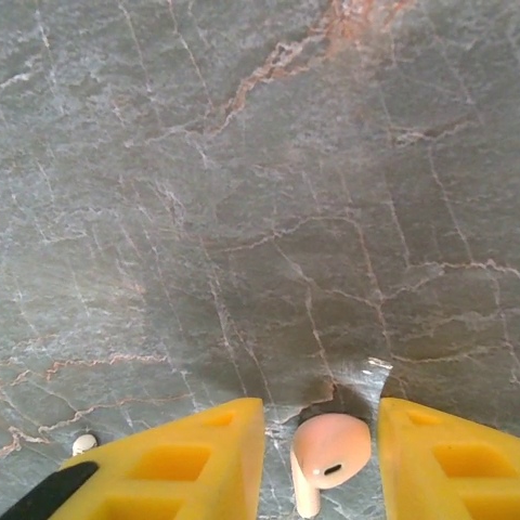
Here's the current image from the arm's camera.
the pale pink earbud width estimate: 14 mm.
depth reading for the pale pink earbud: 87 mm.
